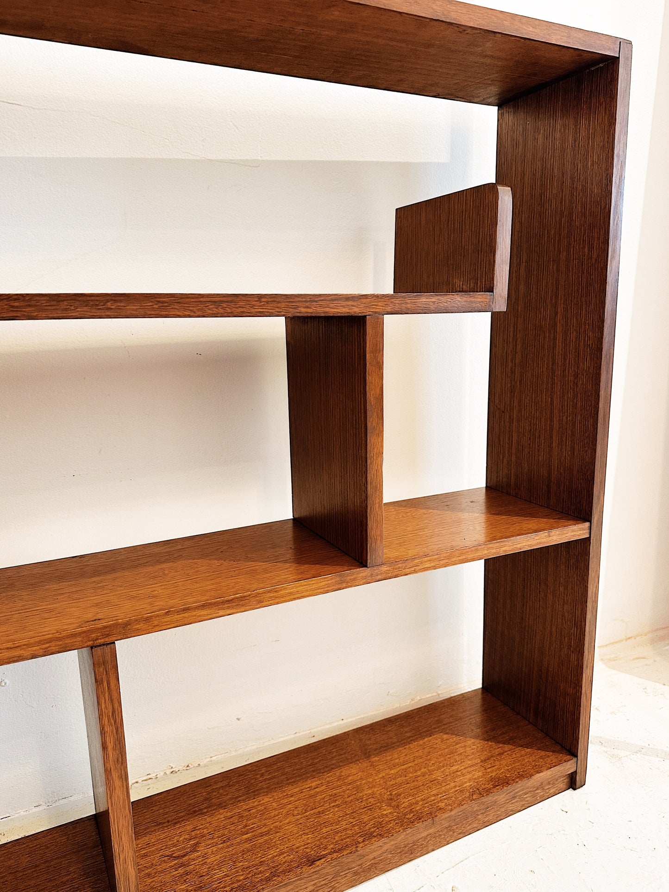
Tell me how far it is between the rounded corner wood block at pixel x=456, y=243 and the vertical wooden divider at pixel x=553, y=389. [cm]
approx. 23.1 centimeters
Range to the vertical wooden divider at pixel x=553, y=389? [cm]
approx. 115.6 centimeters
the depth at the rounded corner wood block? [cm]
approx. 104.4 centimeters
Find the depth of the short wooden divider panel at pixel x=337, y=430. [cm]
approx. 103.2 centimeters
